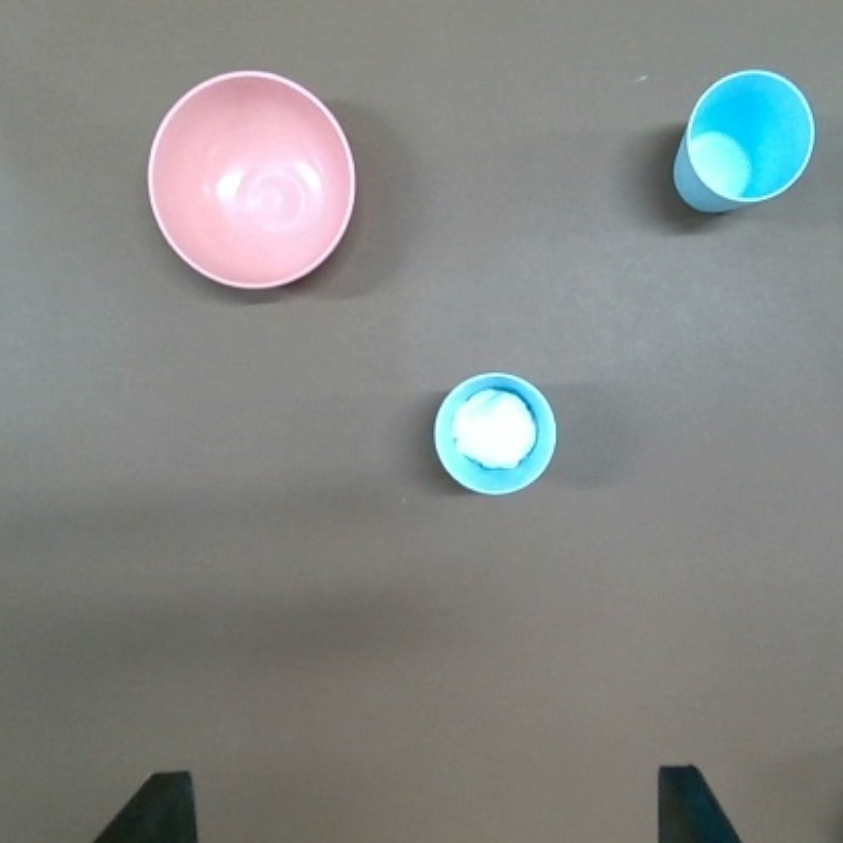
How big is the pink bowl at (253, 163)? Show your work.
True size ~ 13.7 cm
Edge pixels: (252, 72), (252, 288)
Apparent size = 288 - 72 = 216 px
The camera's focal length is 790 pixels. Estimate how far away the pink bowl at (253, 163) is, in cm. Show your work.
Distance from the camera = focal length * true size / apparent size = 790 * 13.7 / 216 = 50.1 cm
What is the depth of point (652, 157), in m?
0.552
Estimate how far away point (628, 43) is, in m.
0.541
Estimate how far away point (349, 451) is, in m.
0.585
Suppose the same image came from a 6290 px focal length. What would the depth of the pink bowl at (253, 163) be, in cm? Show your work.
Distance from the camera = focal length * true size / apparent size = 6290 * 13.7 / 216 = 398.9 cm
